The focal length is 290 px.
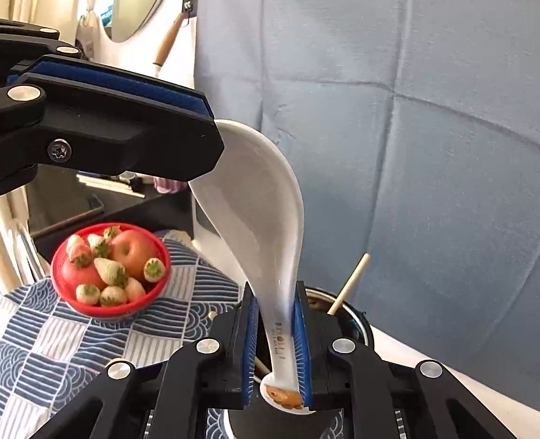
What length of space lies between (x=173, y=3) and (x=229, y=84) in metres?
0.282

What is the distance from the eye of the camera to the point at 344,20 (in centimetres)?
27.1

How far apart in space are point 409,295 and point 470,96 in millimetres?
244

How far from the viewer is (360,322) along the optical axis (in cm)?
20.3

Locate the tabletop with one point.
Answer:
(34,358)

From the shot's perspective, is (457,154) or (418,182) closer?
(457,154)

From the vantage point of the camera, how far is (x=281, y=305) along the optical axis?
4.10 inches

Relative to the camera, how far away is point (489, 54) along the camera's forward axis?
0.182 metres

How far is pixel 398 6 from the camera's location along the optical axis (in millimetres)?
225

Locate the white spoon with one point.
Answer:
(261,230)

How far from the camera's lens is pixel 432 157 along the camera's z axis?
0.262 m

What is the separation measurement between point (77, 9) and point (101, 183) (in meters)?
0.740

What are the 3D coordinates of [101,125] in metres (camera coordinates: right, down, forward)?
(-0.033, -0.019, 0.048)

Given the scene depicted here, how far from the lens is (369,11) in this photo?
0.814ft

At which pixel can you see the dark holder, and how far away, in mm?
[270, 435], 187 mm

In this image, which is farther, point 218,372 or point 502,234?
point 502,234

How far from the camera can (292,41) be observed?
0.327m

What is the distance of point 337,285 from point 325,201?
0.419 feet

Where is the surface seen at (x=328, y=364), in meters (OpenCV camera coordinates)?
(0.017, 0.042, 0.075)

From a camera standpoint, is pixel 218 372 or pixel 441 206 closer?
pixel 218 372
